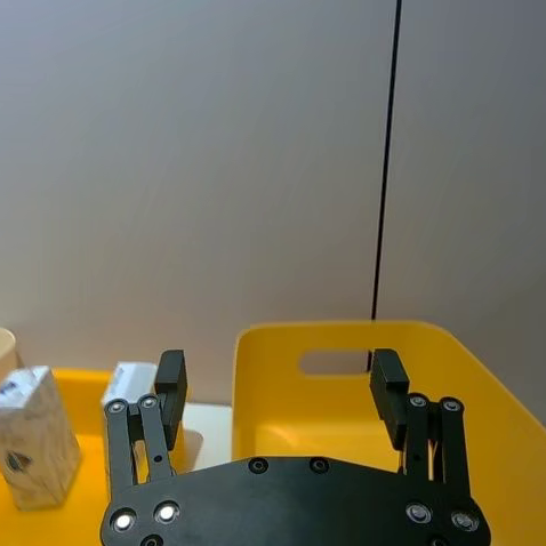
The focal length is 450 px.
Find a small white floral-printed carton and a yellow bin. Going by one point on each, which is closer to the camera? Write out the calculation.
Small white floral-printed carton: pixel (25, 423), depth ≈ 33.9 cm
Yellow bin: pixel (538, 499), depth ≈ 28.8 cm
Depths: 28.8 < 33.9
Answer: yellow bin
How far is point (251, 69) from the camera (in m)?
0.391
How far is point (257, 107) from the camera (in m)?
0.401
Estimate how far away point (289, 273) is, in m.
0.450
